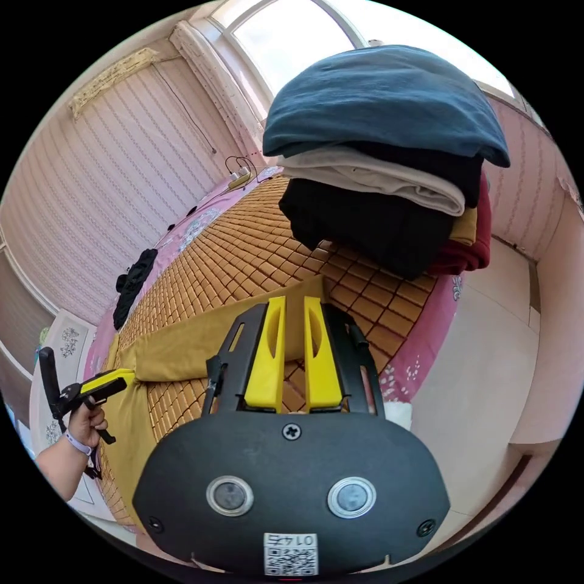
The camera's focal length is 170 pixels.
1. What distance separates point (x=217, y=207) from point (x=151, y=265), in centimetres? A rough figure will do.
around 57 centimetres
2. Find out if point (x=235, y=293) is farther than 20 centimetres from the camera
yes
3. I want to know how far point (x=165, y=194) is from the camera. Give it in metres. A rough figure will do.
around 1.19 metres
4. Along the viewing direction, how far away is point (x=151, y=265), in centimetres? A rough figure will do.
around 88 centimetres
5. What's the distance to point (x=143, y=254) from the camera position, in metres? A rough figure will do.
around 0.97 metres
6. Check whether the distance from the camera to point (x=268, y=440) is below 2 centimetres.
no
